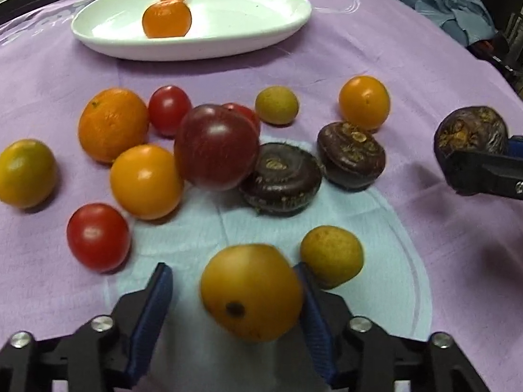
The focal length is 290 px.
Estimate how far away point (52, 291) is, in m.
0.114
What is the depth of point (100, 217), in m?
0.114
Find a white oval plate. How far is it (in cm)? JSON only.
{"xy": [259, 32], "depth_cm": 19.1}
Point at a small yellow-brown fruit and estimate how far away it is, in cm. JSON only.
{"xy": [332, 256], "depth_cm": 10.6}
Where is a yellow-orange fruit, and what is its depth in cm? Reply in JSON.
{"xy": [252, 293], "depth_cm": 9.0}
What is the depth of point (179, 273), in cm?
12.5
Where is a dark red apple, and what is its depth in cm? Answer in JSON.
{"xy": [216, 148], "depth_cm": 11.1}
